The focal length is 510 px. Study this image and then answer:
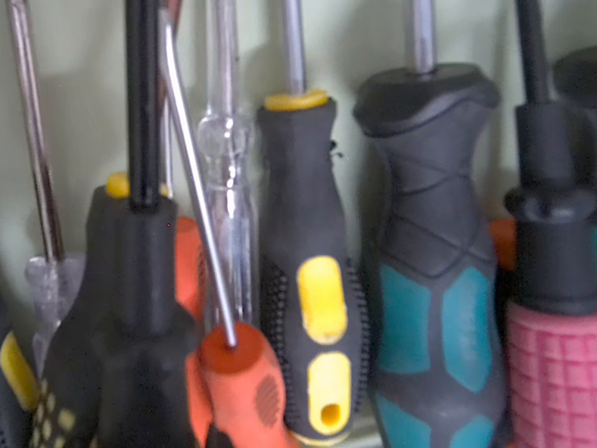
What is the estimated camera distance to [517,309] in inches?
5.68

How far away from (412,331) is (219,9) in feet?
0.283

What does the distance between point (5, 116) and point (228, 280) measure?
71 mm

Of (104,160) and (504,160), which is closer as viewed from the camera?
(104,160)

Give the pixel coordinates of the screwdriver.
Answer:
(139, 307)

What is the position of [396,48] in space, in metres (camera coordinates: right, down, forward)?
(0.023, -0.041, 0.134)

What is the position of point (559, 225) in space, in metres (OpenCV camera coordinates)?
(0.055, -0.001, 0.137)

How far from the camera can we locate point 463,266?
0.441 feet

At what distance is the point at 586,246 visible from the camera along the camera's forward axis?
0.140 meters

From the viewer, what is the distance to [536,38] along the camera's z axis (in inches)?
5.10

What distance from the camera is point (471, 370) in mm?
142

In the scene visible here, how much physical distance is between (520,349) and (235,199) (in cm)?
7.4

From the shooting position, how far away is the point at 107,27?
0.357 ft

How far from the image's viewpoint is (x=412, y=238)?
134 mm

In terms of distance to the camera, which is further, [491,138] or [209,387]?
[491,138]

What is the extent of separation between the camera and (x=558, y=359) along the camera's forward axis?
0.140 metres

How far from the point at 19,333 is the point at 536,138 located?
0.448 feet
